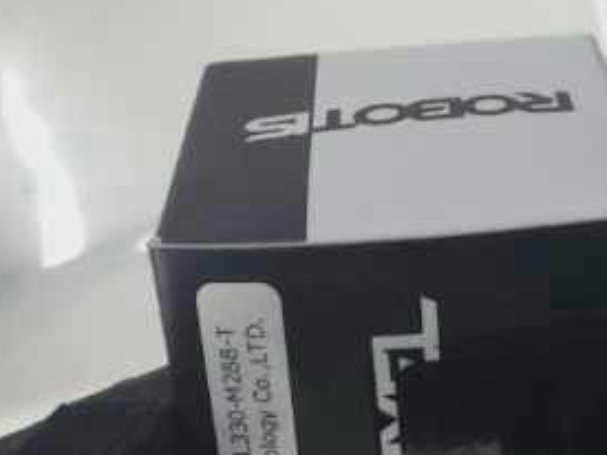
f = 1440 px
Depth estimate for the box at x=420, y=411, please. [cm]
13.2 cm

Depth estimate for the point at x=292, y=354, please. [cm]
13.0 cm

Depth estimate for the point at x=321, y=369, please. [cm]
13.0 cm

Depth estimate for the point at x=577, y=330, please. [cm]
12.7 cm

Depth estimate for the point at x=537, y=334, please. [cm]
12.7 cm

